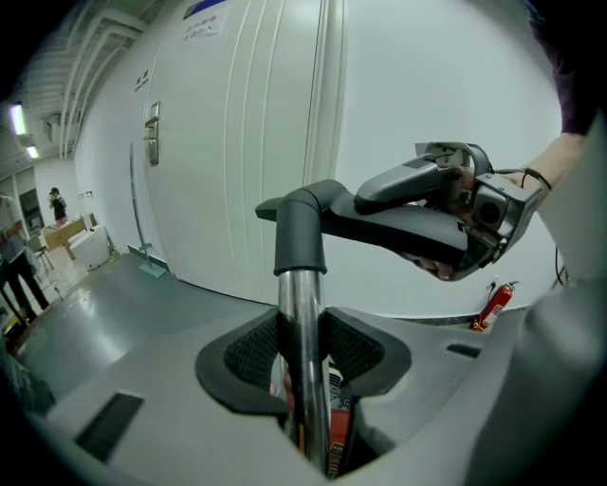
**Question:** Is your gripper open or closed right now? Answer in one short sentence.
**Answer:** Your gripper looks closed on the metal tube, with a jaw on either side of it.

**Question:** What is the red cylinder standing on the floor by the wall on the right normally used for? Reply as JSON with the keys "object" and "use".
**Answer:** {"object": "fire extinguisher", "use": "putting out fires"}

**Question:** I need to know if the spot at (241, 190) is closer than 200 millimetres to the camera. True or false?
**Answer:** false

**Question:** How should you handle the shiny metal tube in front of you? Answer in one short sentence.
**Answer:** Hold it firmly so the smooth metal doesn't slip, and move it slowly because a person's hand is close by.

